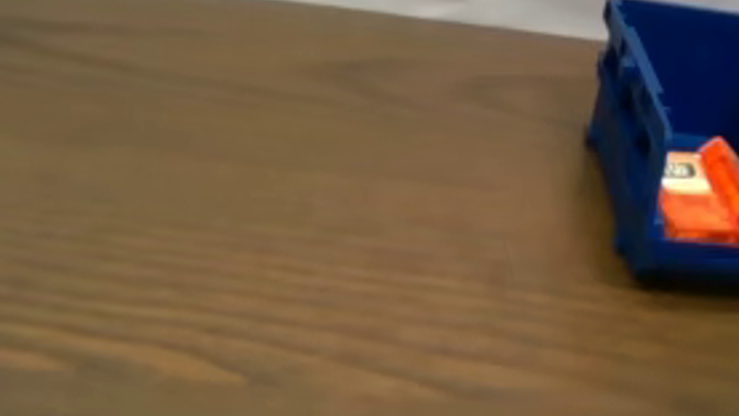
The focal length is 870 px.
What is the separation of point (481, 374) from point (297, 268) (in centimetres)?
9.5

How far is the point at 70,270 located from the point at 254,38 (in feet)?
0.77

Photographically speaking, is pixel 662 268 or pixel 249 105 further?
pixel 249 105

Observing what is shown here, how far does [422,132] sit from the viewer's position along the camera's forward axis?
48.4 centimetres

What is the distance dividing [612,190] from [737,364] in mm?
111

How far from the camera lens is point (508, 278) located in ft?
1.26

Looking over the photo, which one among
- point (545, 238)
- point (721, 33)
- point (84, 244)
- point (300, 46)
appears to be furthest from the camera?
point (300, 46)

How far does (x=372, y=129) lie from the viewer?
48.2 centimetres

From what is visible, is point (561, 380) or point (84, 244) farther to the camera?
point (84, 244)

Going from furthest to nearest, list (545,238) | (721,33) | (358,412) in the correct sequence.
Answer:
(721,33)
(545,238)
(358,412)

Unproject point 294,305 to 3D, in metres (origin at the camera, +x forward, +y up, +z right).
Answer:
(0.363, -0.039, -0.029)

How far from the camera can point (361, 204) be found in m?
0.42

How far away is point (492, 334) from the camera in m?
0.36

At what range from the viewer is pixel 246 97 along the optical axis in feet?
1.63

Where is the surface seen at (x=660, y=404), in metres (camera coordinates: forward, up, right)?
(0.329, -0.077, 0.114)

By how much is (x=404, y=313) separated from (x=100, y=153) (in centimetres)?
17.9

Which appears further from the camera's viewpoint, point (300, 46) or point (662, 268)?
point (300, 46)

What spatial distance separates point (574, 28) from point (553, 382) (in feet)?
1.08

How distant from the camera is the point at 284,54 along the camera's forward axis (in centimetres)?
54.6

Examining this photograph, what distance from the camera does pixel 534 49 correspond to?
1.913 feet

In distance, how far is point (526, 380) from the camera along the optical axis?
0.34 m

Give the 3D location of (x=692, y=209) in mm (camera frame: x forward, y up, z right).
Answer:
(399, -1, 155)

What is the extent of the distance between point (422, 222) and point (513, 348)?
0.289ft
